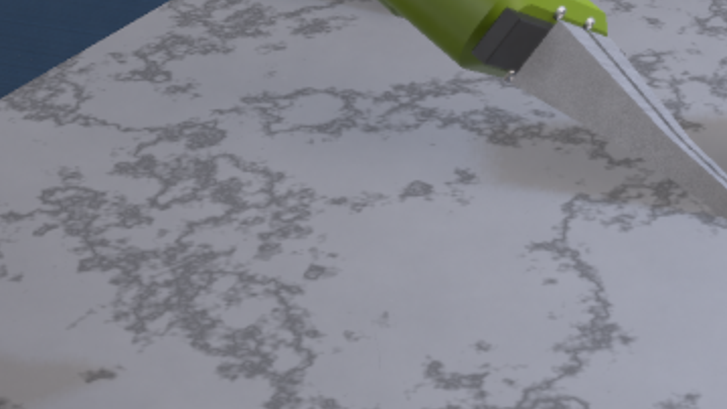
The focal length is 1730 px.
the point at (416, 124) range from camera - 0.874 metres
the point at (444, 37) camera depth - 0.521 metres
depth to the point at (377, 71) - 0.929 metres
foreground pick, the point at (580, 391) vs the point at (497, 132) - the point at (580, 391)
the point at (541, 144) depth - 0.850 metres
